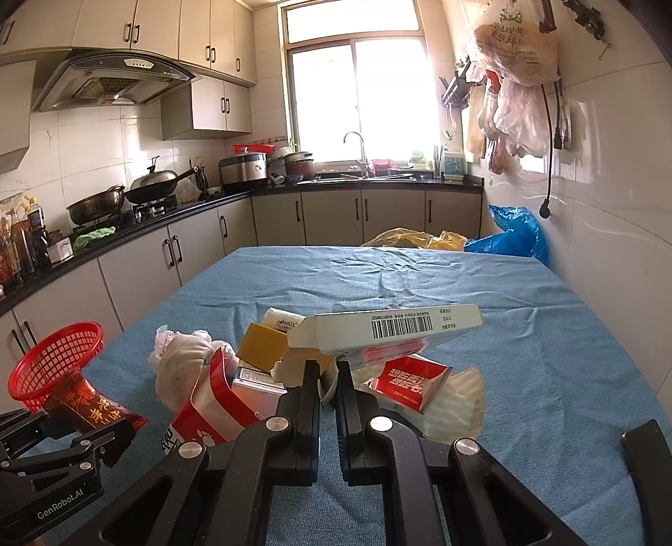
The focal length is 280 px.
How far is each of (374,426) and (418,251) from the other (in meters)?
0.519

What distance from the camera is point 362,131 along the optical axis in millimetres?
1984

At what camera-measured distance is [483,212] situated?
4.579 feet

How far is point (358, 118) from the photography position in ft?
6.409

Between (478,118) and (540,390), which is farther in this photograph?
(478,118)

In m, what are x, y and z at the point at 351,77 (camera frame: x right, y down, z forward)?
(0.144, -1.571, 1.833)

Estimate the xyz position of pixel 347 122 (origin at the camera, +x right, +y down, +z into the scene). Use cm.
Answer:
(10.6, -120.1, 199.3)

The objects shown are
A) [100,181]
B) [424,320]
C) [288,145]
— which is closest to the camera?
[424,320]

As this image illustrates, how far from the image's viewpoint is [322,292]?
0.406 meters

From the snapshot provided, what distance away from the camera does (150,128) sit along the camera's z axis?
1355mm

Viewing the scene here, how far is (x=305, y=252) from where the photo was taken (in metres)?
0.583

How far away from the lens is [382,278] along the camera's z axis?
0.441 m

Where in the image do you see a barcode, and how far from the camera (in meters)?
(386, 330), 0.099 meters

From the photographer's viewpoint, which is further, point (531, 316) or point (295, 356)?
point (531, 316)

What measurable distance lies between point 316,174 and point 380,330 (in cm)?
213.0

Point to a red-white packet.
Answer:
(411, 384)

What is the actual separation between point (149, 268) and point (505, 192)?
1542 mm

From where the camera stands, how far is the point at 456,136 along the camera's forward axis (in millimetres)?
1624

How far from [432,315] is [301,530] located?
5.68 inches
